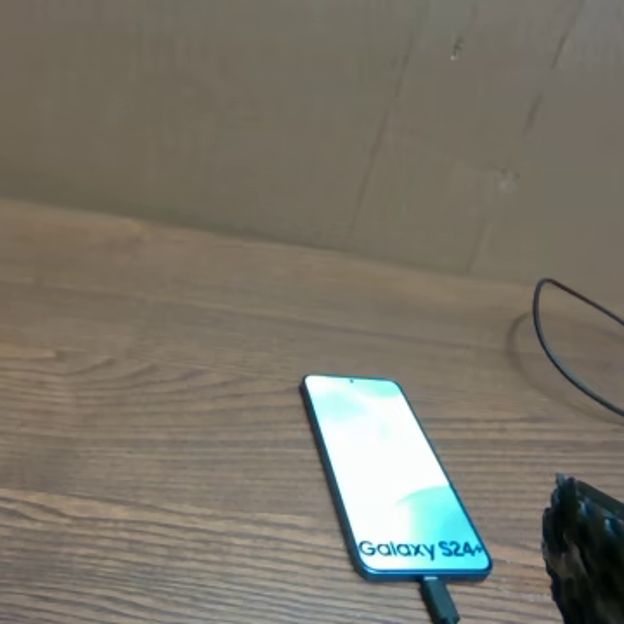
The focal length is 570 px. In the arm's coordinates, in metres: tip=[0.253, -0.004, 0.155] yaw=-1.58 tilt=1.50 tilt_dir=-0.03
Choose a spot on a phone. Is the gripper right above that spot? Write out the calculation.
Phone: at (390, 468)
Going straight down, the gripper lands: below the picture
Error right in the picture ≈ 0.122 m
Error up in the picture ≈ 0.182 m
Picture right, in the arm's axes = (cos(yaw), sin(yaw)) = (cos(-1.58), sin(-1.58)) = (-0.009, -1.000)
Picture up, in the arm's axes = (-sin(yaw), cos(yaw)) = (1.000, -0.009)
Move = error right × picture right + error up × picture up = 0.122 × (-0.009, -1.000) + 0.182 × (1.000, -0.009) = (0.181, -0.124) m
Goal = tip + move = (0.253, -0.004) + (0.181, -0.124) = (0.434, -0.128) m
Length of the move = √(0.181² + (-0.124)²) = 0.219 m
Lined up (within 0.02 m)? 0.219 ≥ 0.02, so no
